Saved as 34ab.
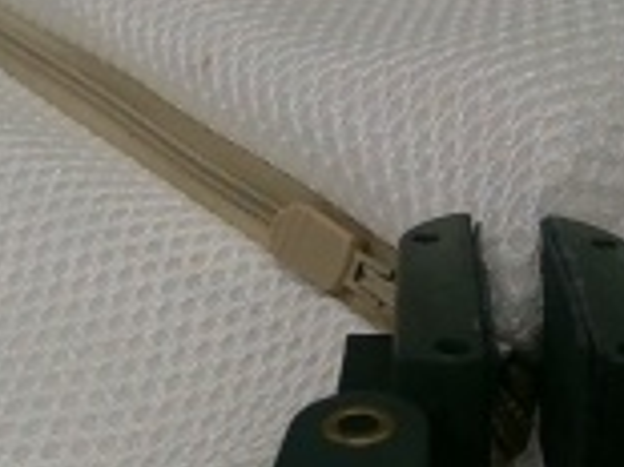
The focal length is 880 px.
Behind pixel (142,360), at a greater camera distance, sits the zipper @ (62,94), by 0.056 meters.
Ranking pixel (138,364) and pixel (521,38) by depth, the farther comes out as pixel (521,38).
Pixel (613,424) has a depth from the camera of 0.073 meters.
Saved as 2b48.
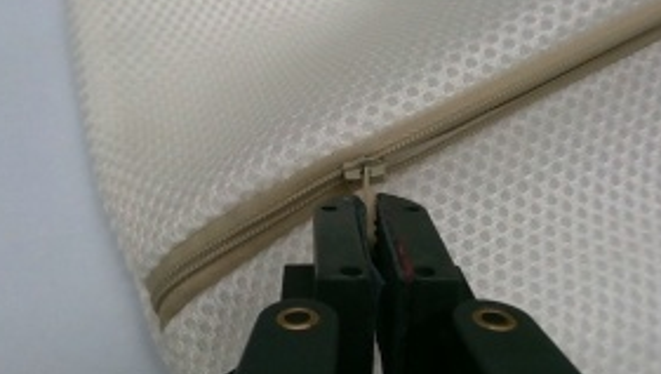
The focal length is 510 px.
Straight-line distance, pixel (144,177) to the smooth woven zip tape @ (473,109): 0.089 meters.
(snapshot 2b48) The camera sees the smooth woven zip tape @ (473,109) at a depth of 0.120 meters.
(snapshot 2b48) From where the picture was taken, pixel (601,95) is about 0.135 meters away.
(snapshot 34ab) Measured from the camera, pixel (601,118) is 0.132 meters away.
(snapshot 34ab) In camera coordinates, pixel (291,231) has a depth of 0.143 meters.
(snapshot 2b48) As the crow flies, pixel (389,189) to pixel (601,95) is 0.064 meters.
